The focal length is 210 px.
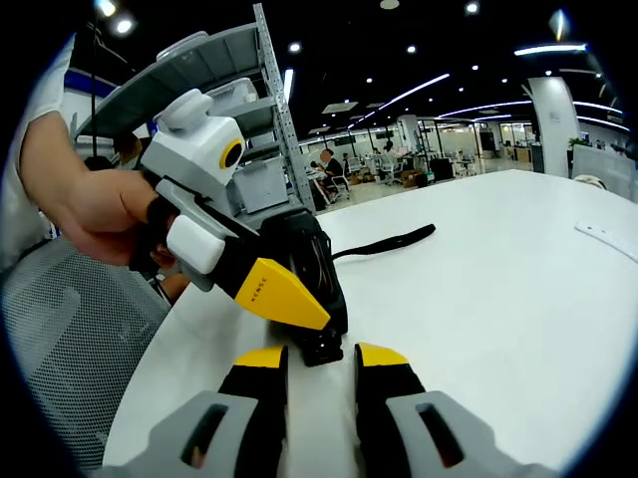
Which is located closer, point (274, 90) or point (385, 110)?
point (274, 90)

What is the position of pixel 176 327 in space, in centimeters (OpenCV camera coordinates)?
(-17.2, 9.6, 19.2)

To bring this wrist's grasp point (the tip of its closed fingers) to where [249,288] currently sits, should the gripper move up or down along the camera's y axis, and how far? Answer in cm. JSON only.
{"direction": "up", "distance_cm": 4.0}

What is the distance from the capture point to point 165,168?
0.360ft

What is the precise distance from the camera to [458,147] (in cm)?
457.3

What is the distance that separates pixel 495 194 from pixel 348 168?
5.622 meters

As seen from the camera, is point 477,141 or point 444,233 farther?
point 477,141

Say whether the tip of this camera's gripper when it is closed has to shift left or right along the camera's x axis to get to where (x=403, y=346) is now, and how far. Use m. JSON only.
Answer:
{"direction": "right", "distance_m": 0.047}

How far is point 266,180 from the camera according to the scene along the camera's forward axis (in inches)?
41.94

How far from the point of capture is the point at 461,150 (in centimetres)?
443.3

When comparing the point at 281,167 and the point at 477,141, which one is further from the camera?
the point at 477,141

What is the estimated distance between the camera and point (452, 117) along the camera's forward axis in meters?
4.579

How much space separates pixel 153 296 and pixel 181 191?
224 millimetres

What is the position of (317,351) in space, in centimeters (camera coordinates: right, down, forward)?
(-0.3, 6.5, 11.9)

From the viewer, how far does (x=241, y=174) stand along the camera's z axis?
1.012 meters

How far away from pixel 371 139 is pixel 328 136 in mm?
1223

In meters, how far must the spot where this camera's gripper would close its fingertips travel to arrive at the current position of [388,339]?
0.040

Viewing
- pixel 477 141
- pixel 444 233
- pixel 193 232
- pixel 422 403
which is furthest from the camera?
pixel 477 141

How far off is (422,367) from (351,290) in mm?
103

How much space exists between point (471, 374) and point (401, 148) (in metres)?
5.902

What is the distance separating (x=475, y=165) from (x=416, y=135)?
1800 mm

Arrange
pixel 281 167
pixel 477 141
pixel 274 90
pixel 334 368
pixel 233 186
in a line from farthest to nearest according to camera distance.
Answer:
pixel 477 141 → pixel 233 186 → pixel 281 167 → pixel 274 90 → pixel 334 368

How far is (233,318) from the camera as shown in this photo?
19.2cm

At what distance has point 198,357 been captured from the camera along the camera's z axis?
14.3 cm

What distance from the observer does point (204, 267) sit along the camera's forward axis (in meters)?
0.096

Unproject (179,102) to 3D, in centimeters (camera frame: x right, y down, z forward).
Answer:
(-10.4, -10.5, 10.0)

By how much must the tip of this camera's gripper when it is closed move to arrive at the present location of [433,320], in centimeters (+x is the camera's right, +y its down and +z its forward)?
(7.3, -1.0, 0.1)
